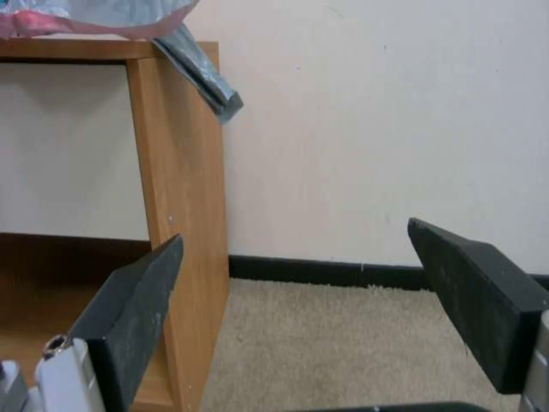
Tell me how far into the scene the surface at (298, 103) sits, measured from the camera.
approximately 0.595 m
Find out if the surface at (532, 113) is farther than 0.4 m from the camera
Return a boolean.
true
What depth does the camera see the surface at (410, 199) at?
approximately 0.646 m
The surface at (464, 299) and the surface at (71, 158): which of them is farther from the lens?
the surface at (71, 158)
Of the surface at (130, 288) and the surface at (344, 229), which has the smaller depth?
the surface at (130, 288)
